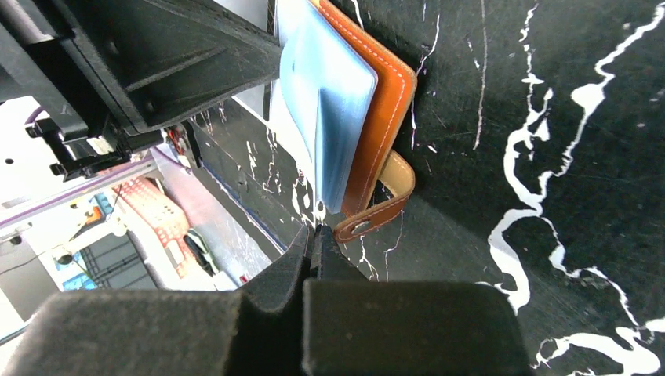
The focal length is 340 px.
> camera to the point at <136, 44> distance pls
14.7 cm
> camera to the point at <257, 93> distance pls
21.5 cm
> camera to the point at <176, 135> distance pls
46.9 cm
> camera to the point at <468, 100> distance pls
11.8 cm
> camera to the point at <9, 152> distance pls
36.5 cm
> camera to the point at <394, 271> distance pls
20.7 cm
